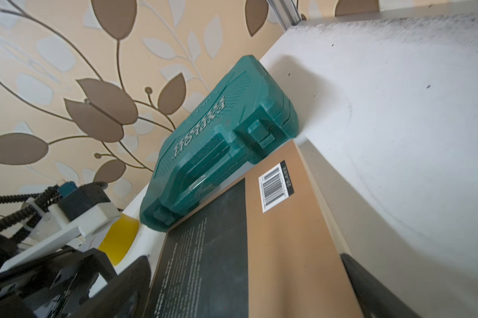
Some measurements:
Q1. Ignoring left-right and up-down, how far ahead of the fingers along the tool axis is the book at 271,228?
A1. 3.8 centimeters

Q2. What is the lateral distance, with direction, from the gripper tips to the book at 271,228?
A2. 2.2 centimeters to the right

